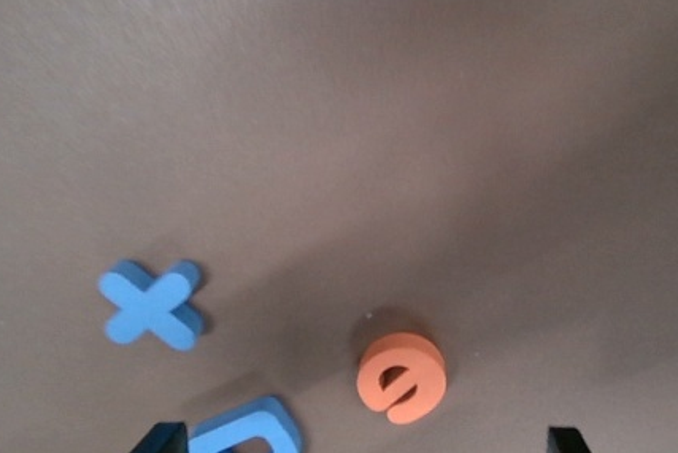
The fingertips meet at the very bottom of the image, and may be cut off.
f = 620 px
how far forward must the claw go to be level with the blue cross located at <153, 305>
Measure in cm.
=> 1.1 centimetres forward.
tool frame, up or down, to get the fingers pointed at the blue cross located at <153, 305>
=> In the end effector's frame, pointing straight at the blue cross located at <153, 305> requires the gripper to move up.
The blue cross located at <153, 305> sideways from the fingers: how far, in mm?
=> For the blue cross located at <153, 305>: 61 millimetres left.
